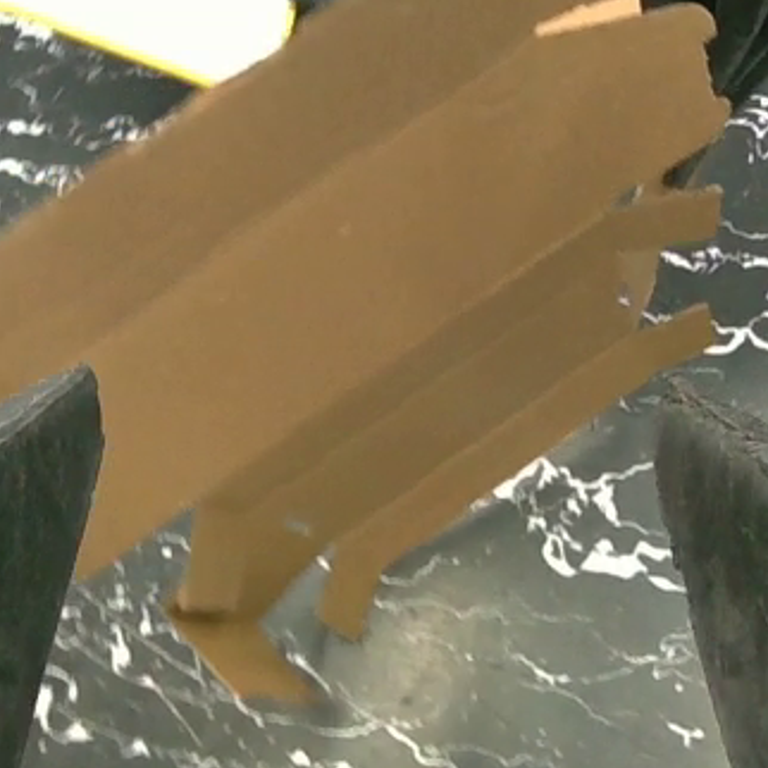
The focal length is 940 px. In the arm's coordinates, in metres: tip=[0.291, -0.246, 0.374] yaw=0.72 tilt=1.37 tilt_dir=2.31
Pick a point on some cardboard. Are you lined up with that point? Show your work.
Cardboard: pixel (382, 292)
Where the gripper would land if it went straight down: (459, 671)
Gap right in the picture ≈ -0.011 m
Gap up in the picture ≈ 0.081 m
Picture right, in the arm's axes = (cos(yaw), sin(yaw)) = (cos(0.72), sin(0.72)) = (0.752, 0.659)
Picture up, in the arm's axes = (-sin(yaw), cos(yaw)) = (-0.659, 0.752)
Move = gap right × picture right + gap up × picture up = -0.011 × (0.752, 0.659) + 0.081 × (-0.659, 0.752) = (-0.062, 0.054) m
Target = tip + move = (0.291, -0.246) + (-0.062, 0.054) = (0.229, -0.192) m
Distance to move = √((-0.062)² + 0.054²) = 0.082 m
Lined up (within 0.02 m)? 0.082 ≥ 0.02, so no
